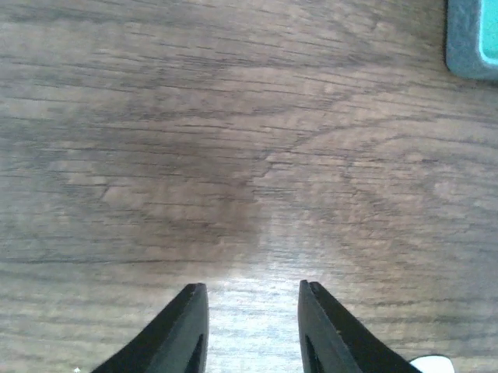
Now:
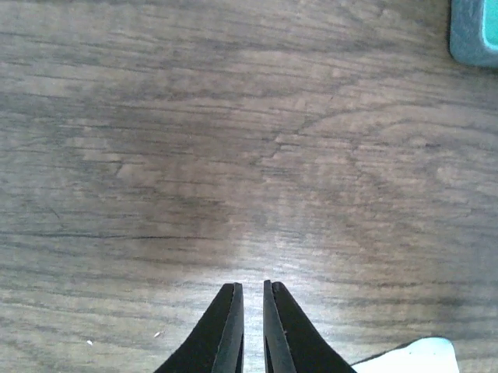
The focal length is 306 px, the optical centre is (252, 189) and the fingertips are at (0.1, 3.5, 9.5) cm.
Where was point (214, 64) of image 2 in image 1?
[202, 82]
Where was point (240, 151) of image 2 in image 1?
[230, 170]
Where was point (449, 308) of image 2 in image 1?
[447, 325]
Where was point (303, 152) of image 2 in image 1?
[295, 171]
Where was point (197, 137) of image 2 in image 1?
[185, 157]
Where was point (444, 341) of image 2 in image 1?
[443, 359]
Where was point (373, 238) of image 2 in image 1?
[369, 256]
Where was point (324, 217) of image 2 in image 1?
[318, 237]
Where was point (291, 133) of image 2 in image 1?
[283, 151]
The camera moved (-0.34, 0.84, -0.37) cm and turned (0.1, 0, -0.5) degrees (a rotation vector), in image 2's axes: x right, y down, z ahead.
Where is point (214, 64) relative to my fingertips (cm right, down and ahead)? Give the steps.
In image 1: (202, 82)
Lens distortion: small
Corrected for the turn = (202, 82) rotated by (-0.1, 0, 0.5) degrees = (203, 82)
Parallax in y = 82 - 64 = 18 px
Pixels from centre = 82 - 189 = -107 px
Depth = (focal length * move down - pixels from centre * move ahead) / parallax = (306 * 0.84 - (-107) * (-0.37)) / 18 = (257.04 - 39.59) / 18 = 217.45 / 18 = 12.1 cm
Right of the camera = (x - centre x) * depth / focal length = (214 - 252) * 12.1 / 306 = -1.5 cm
Down from the camera = (y - centre y) * depth / focal length = (64 - 189) * 12.1 / 306 = -4.9 cm
Offset = (right, down, depth) - fingertips = (-1.5, -4.9, 12.1) - (0.1, 3.5, 9.5) = (-1.6, -8.4, 2.6) cm
Is that point where the fingertips would close? no
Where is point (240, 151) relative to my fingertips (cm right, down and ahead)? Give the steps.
In image 1: (230, 170)
Lens distortion: small
Corrected for the turn = (230, 170) rotated by (-0.1, 0, 0.5) degrees = (230, 170)
Parallax in y = 170 - 151 = 19 px
Pixels from centre = 170 - 189 = -19 px
Depth = (focal length * move down - pixels from centre * move ahead) / parallax = (306 * 0.84 - (-19) * (-0.37)) / 19 = (257.04 - 7.03) / 19 = 250.01 / 19 = 13.2 cm
Right of the camera = (x - centre x) * depth / focal length = (240 - 252) * 13.2 / 306 = -0.5 cm
Down from the camera = (y - centre y) * depth / focal length = (151 - 189) * 13.2 / 306 = -1.6 cm
Offset = (right, down, depth) - fingertips = (-0.5, -1.6, 13.2) - (0.1, 3.5, 9.5) = (-0.6, -5.1, 3.7) cm
Is that point where the fingertips would close? no
